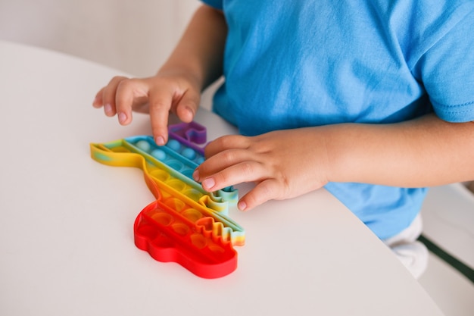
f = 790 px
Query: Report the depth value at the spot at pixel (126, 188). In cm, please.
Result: 63.0
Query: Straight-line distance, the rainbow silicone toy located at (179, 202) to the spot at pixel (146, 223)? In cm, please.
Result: 3.7
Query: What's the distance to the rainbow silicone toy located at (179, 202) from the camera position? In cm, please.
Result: 61.4
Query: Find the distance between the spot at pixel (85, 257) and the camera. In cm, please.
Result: 56.1
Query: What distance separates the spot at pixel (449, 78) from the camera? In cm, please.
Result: 63.5
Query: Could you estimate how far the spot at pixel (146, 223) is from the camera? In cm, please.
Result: 59.0
